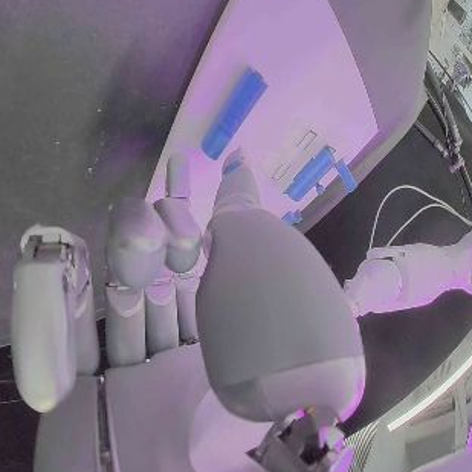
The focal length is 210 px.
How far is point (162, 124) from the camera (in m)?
0.115
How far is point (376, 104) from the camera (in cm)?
21.6
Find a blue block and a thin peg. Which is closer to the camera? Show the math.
Blue block: pixel (310, 173), depth ≈ 20.0 cm
Thin peg: pixel (234, 112), depth ≈ 11.4 cm
Compare the depths: 11.4 < 20.0
Closer to the camera: thin peg
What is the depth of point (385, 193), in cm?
57.7
